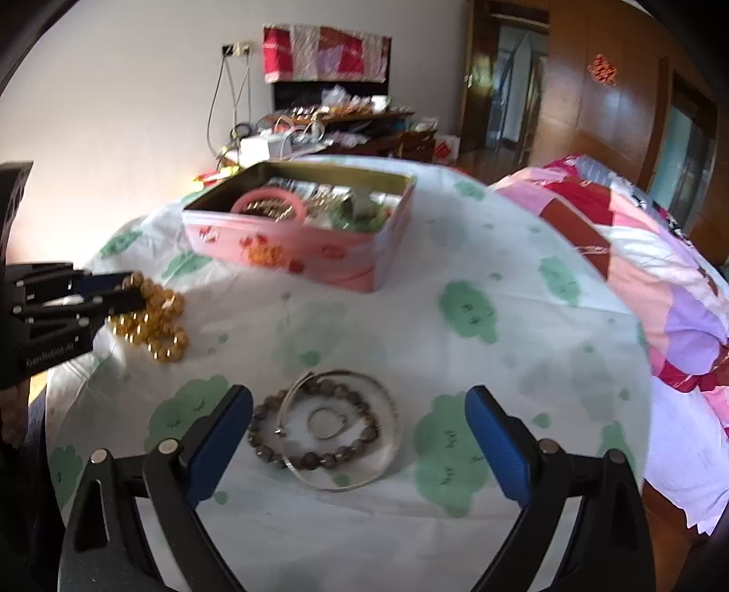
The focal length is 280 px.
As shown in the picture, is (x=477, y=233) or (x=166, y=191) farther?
(x=166, y=191)

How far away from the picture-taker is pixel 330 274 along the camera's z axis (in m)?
0.20

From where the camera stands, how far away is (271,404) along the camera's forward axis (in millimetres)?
141

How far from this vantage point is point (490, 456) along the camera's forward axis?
0.255 ft

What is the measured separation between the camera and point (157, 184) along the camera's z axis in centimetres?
106.8

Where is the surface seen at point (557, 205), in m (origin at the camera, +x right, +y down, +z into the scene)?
(0.413, -0.216, 0.433)

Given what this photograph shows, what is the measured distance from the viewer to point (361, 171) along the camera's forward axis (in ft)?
0.94

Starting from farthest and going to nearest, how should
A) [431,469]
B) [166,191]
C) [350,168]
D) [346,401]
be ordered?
[166,191], [350,168], [346,401], [431,469]

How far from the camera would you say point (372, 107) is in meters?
1.27

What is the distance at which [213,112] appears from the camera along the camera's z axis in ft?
3.40

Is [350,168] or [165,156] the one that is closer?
[350,168]

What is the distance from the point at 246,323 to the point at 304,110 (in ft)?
5.02

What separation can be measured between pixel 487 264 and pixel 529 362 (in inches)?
4.23

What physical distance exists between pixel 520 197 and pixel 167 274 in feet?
2.05

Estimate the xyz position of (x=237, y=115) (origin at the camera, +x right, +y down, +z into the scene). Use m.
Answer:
(-0.638, -1.052, 1.140)

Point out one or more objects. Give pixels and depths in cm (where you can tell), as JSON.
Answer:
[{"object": "patchwork quilt", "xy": [638, 254]}, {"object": "small ring", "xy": [326, 423]}, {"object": "gold beads", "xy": [159, 328], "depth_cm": 16.3}, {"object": "brown bead bracelet", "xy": [269, 448]}, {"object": "silver bangle", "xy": [387, 410]}]

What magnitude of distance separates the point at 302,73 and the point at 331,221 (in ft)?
4.76

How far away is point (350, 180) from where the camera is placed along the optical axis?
299 mm
